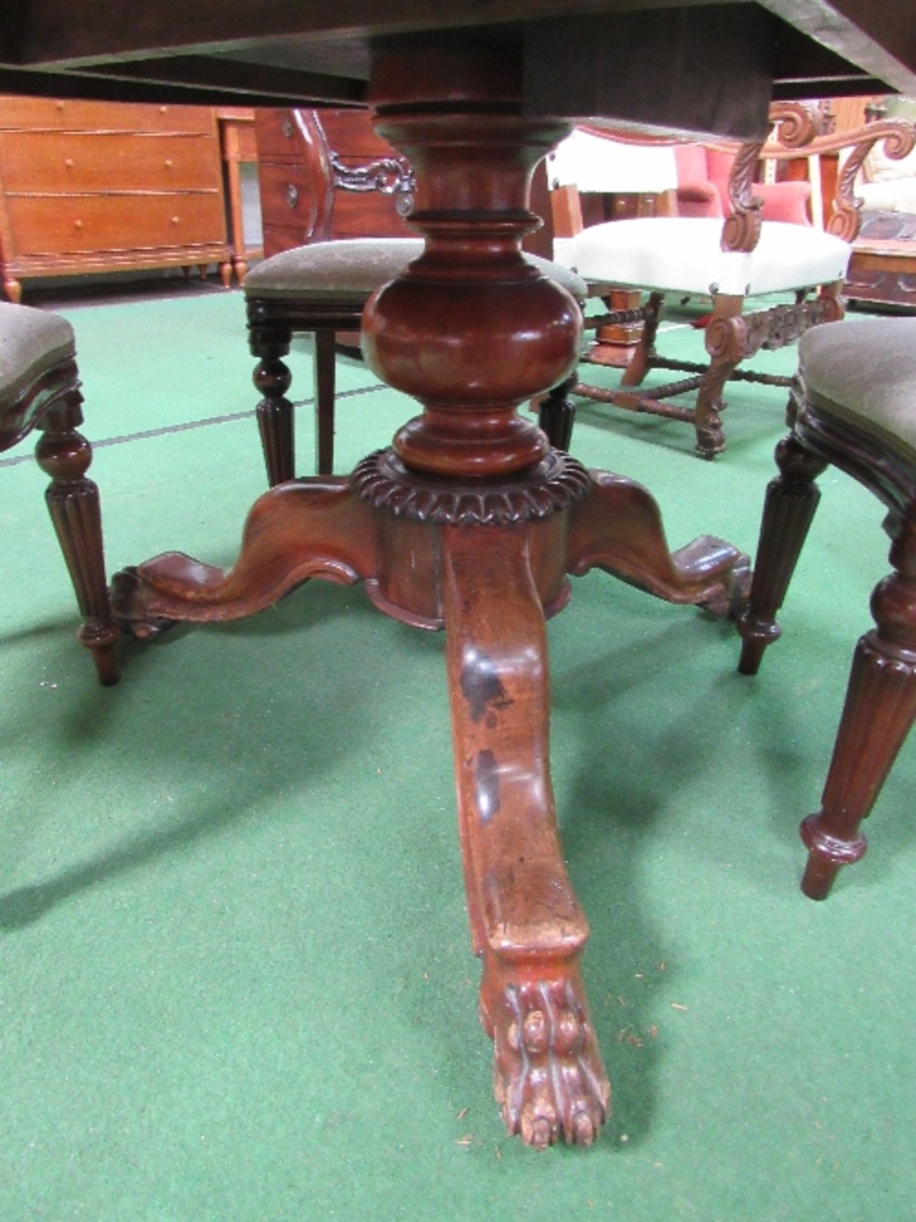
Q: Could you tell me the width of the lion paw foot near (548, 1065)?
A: about 74 mm
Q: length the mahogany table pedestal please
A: about 944 mm
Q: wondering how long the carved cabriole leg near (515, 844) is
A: about 463 mm
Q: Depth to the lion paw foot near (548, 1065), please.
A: about 824 mm
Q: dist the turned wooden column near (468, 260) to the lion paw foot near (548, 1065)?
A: about 652 mm
